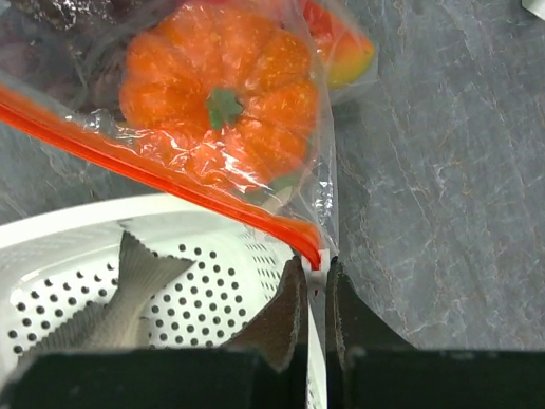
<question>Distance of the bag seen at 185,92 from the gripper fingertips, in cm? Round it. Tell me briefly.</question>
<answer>The straight-line distance between the gripper tips and the bag seen at 185,92 is 8 cm.</answer>
